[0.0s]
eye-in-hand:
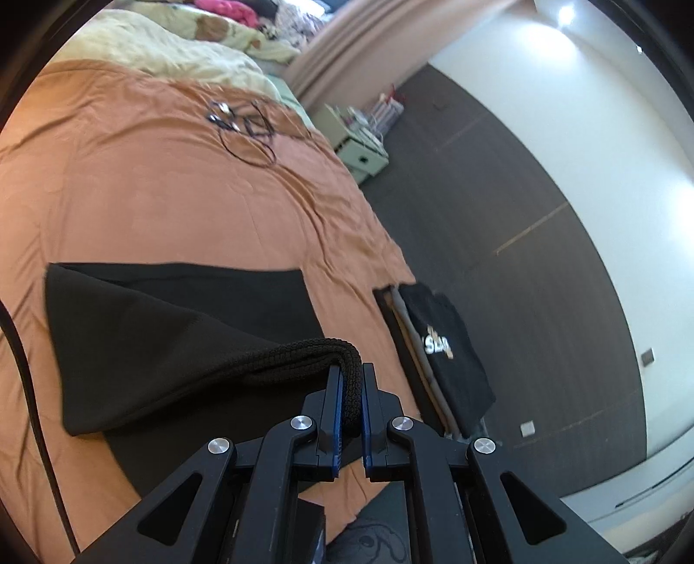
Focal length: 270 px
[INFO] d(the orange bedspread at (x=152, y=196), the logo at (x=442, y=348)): 0.63m
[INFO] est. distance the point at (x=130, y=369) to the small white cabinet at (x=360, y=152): 1.52m
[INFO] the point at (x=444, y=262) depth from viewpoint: 1.44m
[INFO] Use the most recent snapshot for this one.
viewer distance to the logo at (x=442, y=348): 0.55m
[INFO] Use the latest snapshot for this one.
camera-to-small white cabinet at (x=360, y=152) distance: 1.36m
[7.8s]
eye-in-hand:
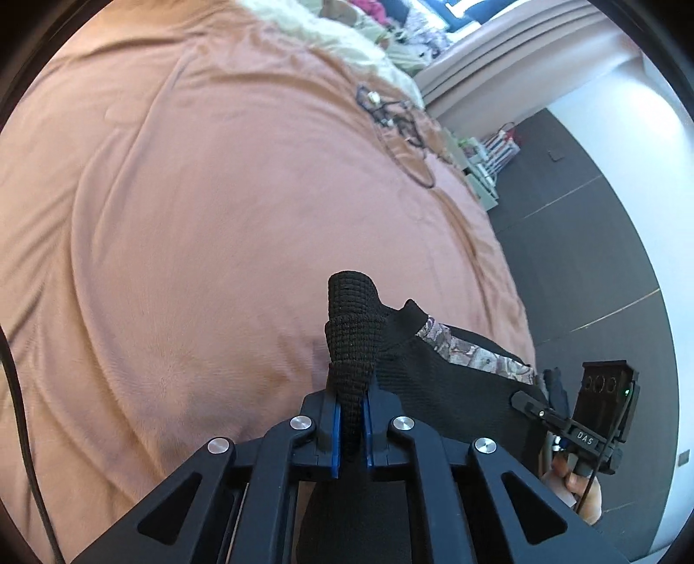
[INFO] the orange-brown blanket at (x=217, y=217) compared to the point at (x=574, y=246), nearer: the orange-brown blanket at (x=217, y=217)
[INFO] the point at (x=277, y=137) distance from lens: 0.24m
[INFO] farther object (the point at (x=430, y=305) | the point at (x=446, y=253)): the point at (x=446, y=253)
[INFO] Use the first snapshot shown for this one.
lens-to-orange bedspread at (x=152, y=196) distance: 0.32m
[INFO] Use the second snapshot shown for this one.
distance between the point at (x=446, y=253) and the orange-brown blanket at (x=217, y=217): 0.32m
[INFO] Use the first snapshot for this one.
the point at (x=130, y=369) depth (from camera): 0.16m
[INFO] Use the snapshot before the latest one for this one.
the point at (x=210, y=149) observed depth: 0.46m
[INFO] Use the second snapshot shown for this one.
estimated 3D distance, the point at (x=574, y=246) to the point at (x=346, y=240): 1.43m
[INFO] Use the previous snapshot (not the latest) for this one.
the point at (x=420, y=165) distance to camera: 1.44m
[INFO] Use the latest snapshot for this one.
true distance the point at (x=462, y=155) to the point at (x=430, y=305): 1.19m
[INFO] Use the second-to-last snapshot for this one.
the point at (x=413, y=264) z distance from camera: 1.57m
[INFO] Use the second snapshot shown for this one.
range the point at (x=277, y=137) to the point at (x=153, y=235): 0.18m
